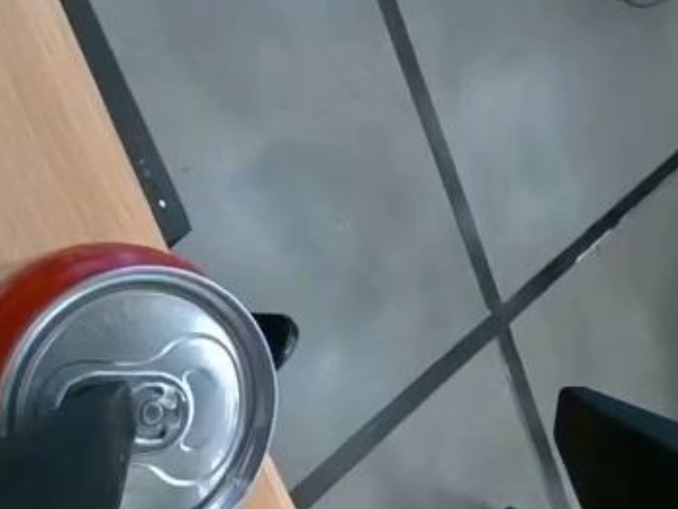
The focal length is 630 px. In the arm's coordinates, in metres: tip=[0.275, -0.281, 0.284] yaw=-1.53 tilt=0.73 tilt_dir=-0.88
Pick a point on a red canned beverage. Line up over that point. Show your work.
Red canned beverage: at (103, 311)
Where the gripper would land: (272, 395)
Gap right in the image ≈ -0.036 m
Gap up in the image ≈ 0.016 m
Image right, in the arm's axes = (cos(yaw), sin(yaw)) = (cos(-1.53), sin(-1.53)) = (0.041, -0.999)
Image up, in the arm's axes = (-sin(yaw), cos(yaw)) = (0.999, 0.041)
Move = gap right × image right + gap up × image up = -0.036 × (0.041, -0.999) + 0.016 × (0.999, 0.041) = (0.015, 0.037) m
Target = tip + move = (0.275, -0.281) + (0.015, 0.037) = (0.290, -0.244) m
Length of the move = √(0.015² + 0.037²) = 0.040 m
Lined up already (within 0.02 m)? 0.040 ≥ 0.02, so no
